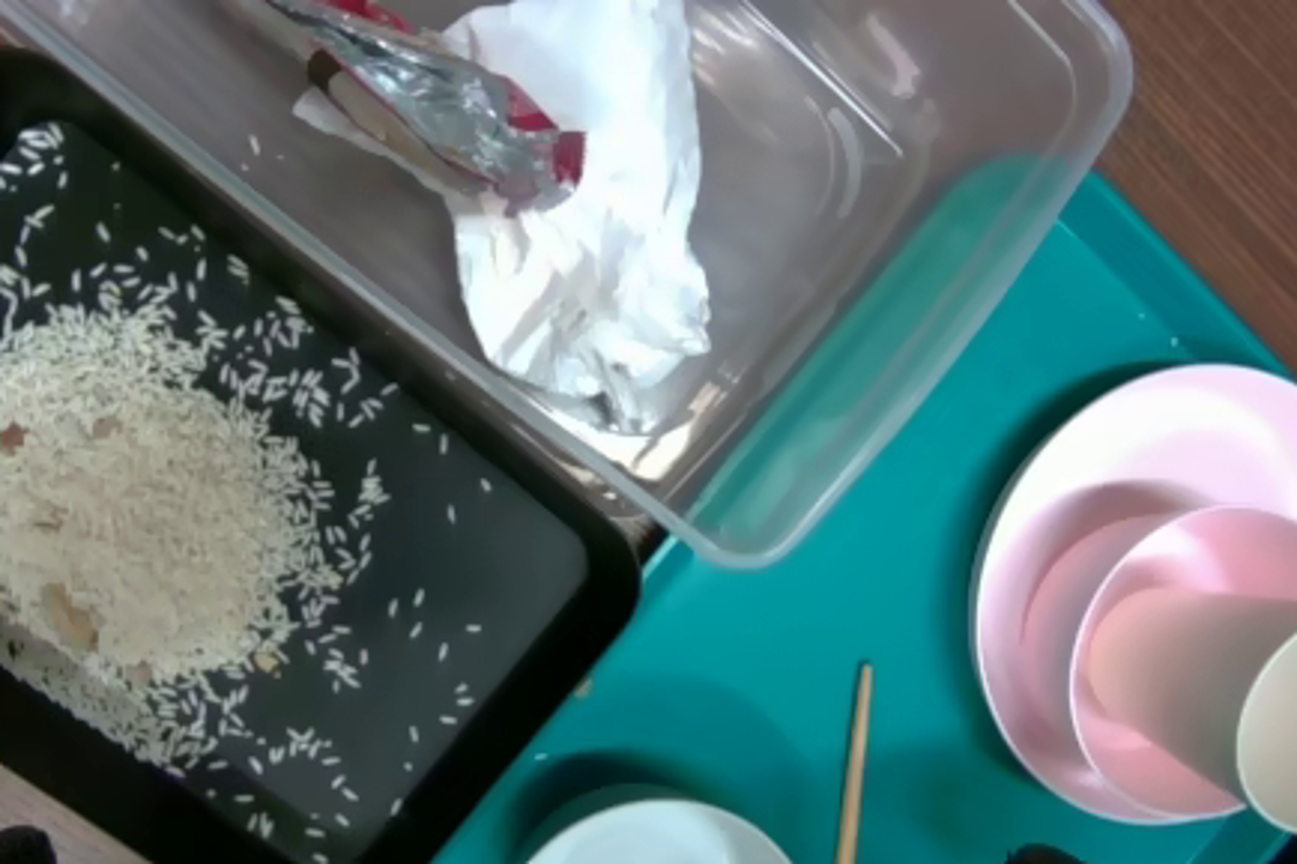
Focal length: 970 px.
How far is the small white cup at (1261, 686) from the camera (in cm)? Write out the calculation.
Actual span ~ 6.7 cm
Edge pixels: (1245, 798), (1275, 600)
Apparent span = sqrt((1275 - 1245)**2 + (798 - 600)**2) = 200 px
Depth = focal length * actual span / apparent span = 970 * 6.7 / 200 = 32.5 cm
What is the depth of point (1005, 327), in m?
0.381
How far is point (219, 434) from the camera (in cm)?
34.1
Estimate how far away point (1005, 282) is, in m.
0.269
